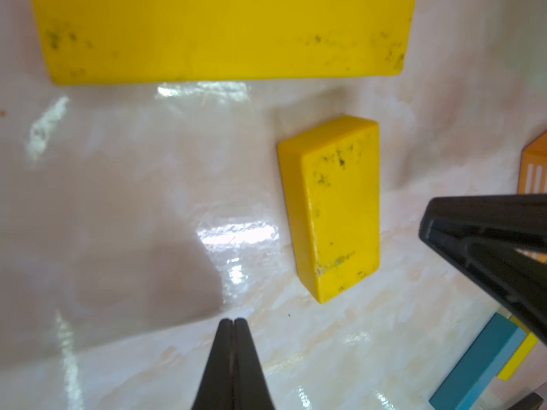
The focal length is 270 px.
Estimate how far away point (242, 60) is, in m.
0.060
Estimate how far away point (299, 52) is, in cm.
6.4
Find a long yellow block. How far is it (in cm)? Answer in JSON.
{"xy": [329, 159], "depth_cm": 7.9}
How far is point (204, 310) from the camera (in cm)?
9.9
